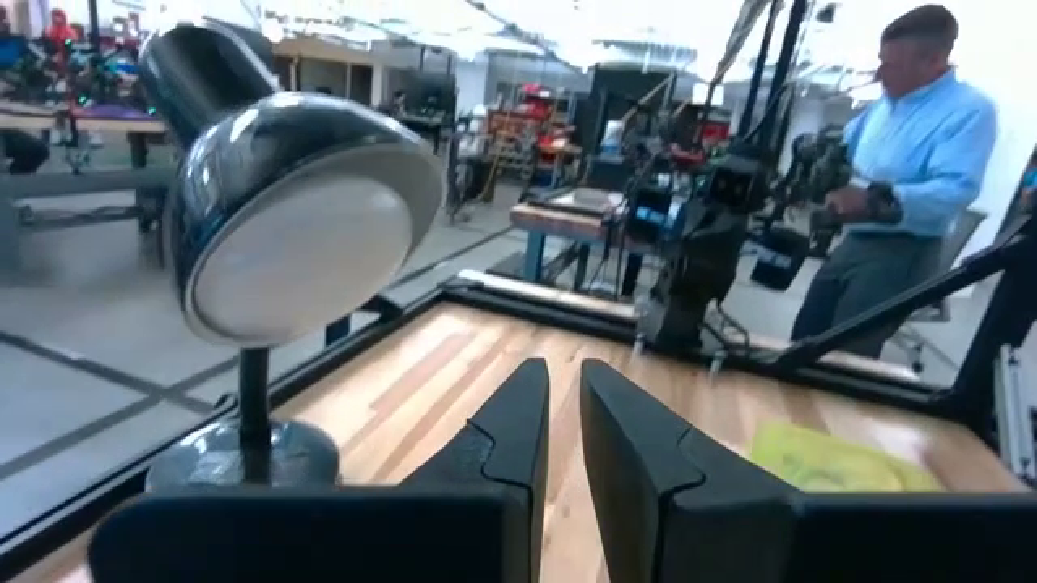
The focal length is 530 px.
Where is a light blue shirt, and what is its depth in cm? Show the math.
Position in the image: (924, 135)
Endpoints: (920, 89), (920, 235)
Apparent span = 235 - 89 = 146 px
Real span ≈ 45.0 cm
Distance = focal length × real span / apparent span = 530 × 45.0 / 146 = 163.4 cm
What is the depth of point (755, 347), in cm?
75.6
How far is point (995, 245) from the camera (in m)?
0.61
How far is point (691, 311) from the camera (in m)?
0.73
